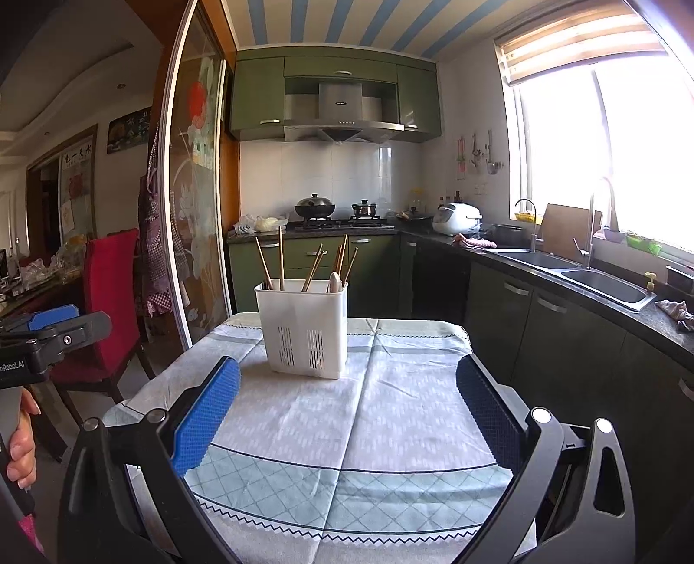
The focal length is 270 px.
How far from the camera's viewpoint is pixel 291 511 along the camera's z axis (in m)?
0.200

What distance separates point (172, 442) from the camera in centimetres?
5.9

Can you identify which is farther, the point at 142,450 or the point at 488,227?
the point at 488,227

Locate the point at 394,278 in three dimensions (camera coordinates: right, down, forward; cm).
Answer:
(38.4, -6.4, 205.0)

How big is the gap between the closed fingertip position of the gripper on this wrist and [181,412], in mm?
82

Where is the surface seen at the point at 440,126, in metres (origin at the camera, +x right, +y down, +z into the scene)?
(0.830, -1.382, 1.905)

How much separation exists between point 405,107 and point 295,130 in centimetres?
92.4

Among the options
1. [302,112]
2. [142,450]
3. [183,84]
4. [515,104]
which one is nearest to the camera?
[142,450]

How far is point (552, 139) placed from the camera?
3.441ft

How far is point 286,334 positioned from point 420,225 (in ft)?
6.069

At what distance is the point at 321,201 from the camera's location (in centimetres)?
197.2

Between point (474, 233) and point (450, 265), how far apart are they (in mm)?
466

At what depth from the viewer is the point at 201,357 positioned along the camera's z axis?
482 mm

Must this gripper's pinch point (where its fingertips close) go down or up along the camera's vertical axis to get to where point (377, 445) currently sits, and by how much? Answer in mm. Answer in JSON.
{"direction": "down", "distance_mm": 164}

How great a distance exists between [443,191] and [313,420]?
2232mm

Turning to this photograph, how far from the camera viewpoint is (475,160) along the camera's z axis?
167.9cm

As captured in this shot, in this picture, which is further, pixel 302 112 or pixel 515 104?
pixel 302 112

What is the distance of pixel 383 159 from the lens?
7.490 feet

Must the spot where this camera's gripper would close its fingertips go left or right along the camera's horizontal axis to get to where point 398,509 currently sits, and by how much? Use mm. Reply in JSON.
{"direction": "right", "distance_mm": 54}

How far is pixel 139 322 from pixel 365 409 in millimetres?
2255

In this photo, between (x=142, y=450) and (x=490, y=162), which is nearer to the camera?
(x=142, y=450)

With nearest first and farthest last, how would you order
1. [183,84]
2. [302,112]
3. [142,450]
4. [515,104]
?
[142,450], [183,84], [515,104], [302,112]

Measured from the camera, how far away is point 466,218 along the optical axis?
1531 mm

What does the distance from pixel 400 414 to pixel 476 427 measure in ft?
0.375

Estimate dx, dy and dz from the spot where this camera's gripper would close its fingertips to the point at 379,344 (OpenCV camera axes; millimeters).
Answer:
(69, 82, 406)

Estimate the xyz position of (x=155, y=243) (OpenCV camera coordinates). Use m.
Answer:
(-0.920, -0.211, 1.056)

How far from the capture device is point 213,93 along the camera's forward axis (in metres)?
1.207
